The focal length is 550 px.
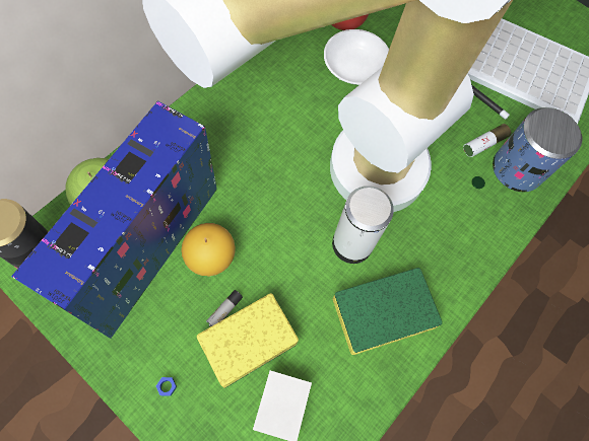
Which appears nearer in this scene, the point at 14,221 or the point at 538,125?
the point at 14,221

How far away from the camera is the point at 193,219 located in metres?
0.71

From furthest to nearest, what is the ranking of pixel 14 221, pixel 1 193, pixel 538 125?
pixel 1 193 → pixel 538 125 → pixel 14 221

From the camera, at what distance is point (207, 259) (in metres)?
0.64

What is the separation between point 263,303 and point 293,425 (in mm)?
136

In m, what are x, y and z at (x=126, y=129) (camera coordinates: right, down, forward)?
(-0.408, -0.222, 1.319)

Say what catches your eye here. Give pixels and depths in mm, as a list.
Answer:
- battery (224,308): 664 mm
- can (7,230): 560 mm
- sponge (247,340): 632 mm
- block (282,407): 607 mm

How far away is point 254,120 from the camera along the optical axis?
77.5cm

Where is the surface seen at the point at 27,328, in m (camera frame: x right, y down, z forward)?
(-0.606, 0.246, 1.270)

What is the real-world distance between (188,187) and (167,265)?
0.12 metres

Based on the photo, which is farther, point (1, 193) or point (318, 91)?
point (1, 193)

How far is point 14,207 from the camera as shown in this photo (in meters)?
0.57

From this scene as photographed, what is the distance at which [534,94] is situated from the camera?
31.38 inches

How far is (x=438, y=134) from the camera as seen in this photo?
23.16 inches

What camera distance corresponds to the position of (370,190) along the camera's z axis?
0.60 m

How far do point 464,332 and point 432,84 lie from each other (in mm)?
953

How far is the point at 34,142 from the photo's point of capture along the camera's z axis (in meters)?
1.10

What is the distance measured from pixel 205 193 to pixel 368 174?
0.21 meters
